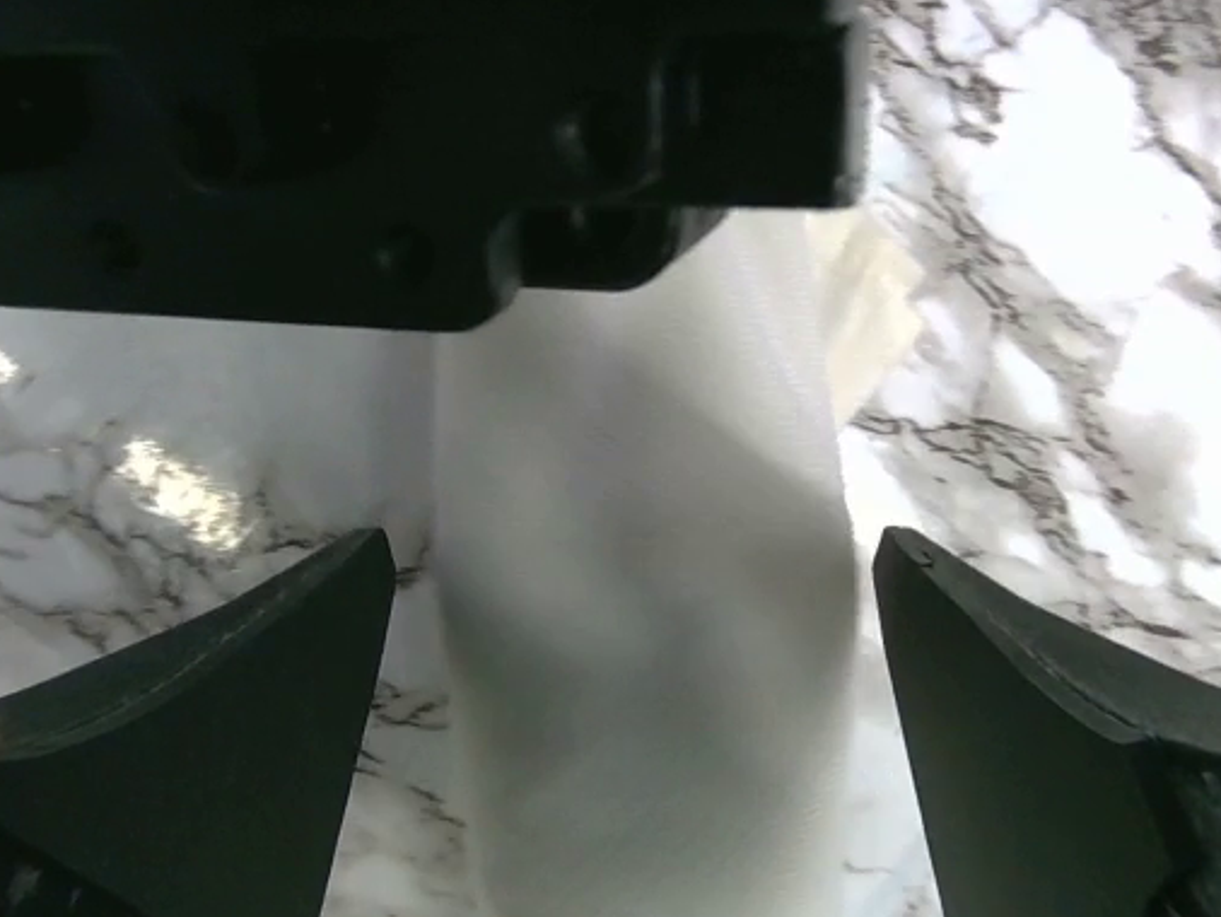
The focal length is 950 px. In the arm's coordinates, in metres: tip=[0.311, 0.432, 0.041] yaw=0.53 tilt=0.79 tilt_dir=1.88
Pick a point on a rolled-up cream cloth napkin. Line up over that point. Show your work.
Rolled-up cream cloth napkin: pixel (647, 556)
Going straight down, the gripper lands at: (620, 541)
Error right in the picture ≈ 0.004 m
Error up in the picture ≈ -0.003 m
Picture right, in the arm's axes = (cos(yaw), sin(yaw)) = (cos(0.53), sin(0.53)) = (0.863, 0.506)
Picture up, in the arm's axes = (-sin(yaw), cos(yaw)) = (-0.506, 0.863)
Move = error right × picture right + error up × picture up = 0.004 × (0.863, 0.506) + (-0.003) × (-0.506, 0.863) = (0.005, -0.001) m
New position = tip + move = (0.311, 0.432) + (0.005, -0.001) = (0.316, 0.431) m
Length of the move = √(0.005² + (-0.001)²) = 0.005 m
Already lined up (within 0.02 m)? 0.005 < 0.02, so yes
